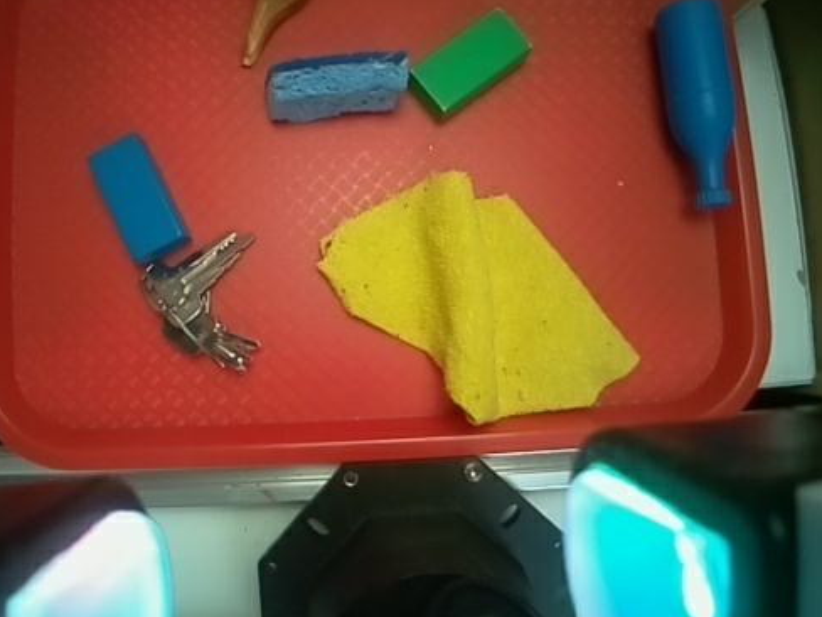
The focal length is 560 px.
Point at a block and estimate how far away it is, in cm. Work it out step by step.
Location: (138, 198)
Endpoints: (109, 143), (164, 253)
Span in pixels = √((164 − 109)² + (253 − 143)²) = 123 px
True span ≈ 6.4 cm
Depth = focal length × true span / span in pixels = 560 × 6.4 / 123 = 29.1 cm
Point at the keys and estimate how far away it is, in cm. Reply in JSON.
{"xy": [197, 299], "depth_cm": 27.8}
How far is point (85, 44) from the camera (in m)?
0.292
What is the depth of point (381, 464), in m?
0.263
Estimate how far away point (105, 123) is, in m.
0.289
